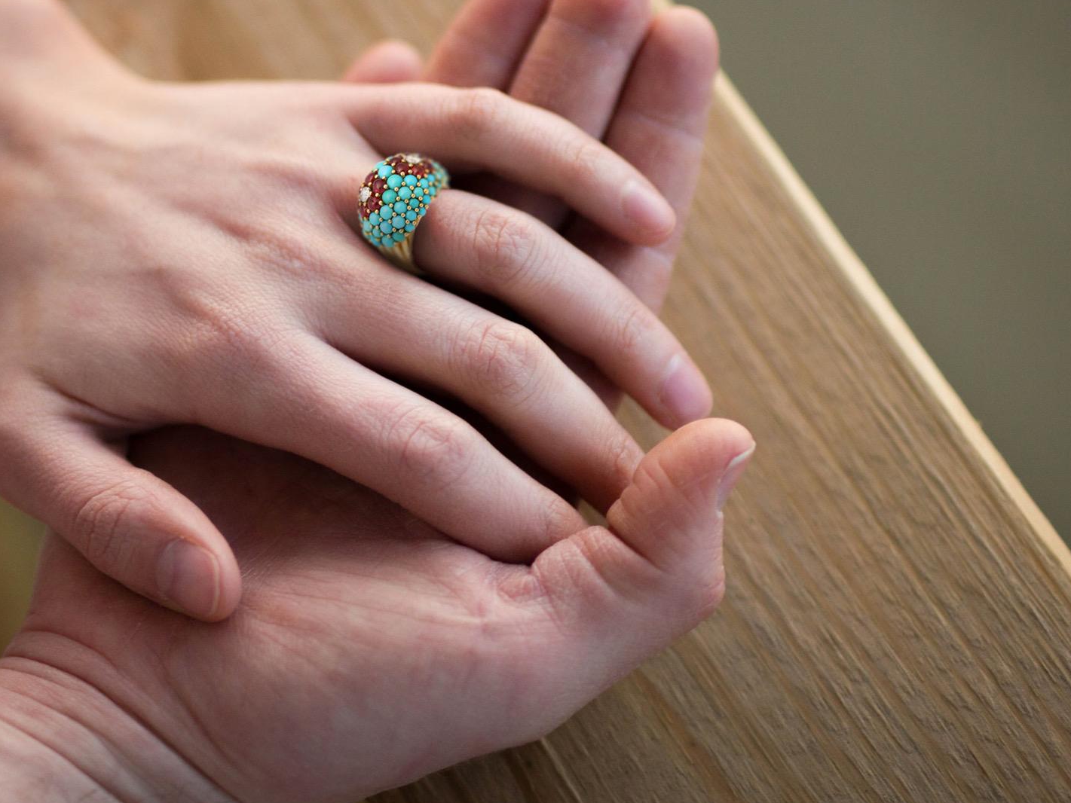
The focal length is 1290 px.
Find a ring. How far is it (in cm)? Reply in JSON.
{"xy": [398, 204], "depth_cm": 27.3}
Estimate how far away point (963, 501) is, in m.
0.27
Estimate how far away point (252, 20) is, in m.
0.34
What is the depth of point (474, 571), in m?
0.25
